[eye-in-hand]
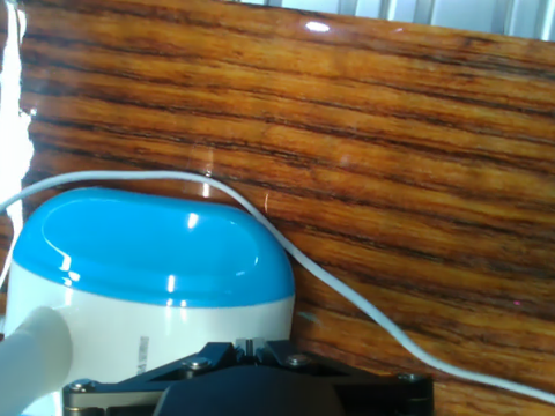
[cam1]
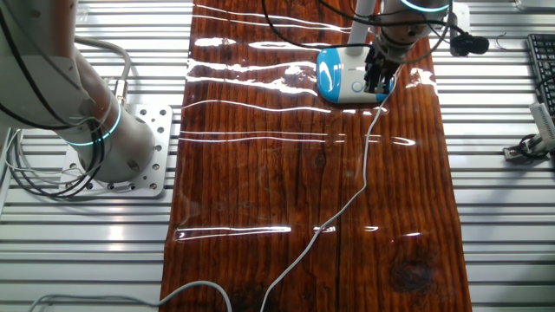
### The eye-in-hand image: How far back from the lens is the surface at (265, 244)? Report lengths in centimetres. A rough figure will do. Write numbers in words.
Twenty-seven centimetres

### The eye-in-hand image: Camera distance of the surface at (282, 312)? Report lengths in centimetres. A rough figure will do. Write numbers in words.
Twenty-seven centimetres

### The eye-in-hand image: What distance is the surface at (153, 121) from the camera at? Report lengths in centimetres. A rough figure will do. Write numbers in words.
Twenty-nine centimetres

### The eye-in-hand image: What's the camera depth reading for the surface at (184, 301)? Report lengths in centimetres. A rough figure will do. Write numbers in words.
Twenty-six centimetres

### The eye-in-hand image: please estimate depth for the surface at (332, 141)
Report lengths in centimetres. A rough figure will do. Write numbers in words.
Twenty-eight centimetres

